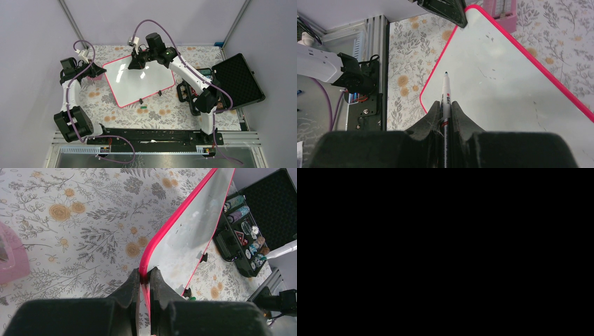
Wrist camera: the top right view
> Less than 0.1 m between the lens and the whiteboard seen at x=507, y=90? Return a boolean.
False
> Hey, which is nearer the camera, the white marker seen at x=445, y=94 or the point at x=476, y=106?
The white marker seen at x=445, y=94.
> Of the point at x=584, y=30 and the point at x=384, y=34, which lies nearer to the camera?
The point at x=584, y=30.
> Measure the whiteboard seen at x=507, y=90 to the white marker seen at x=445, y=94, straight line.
Roughly 0.119 m.
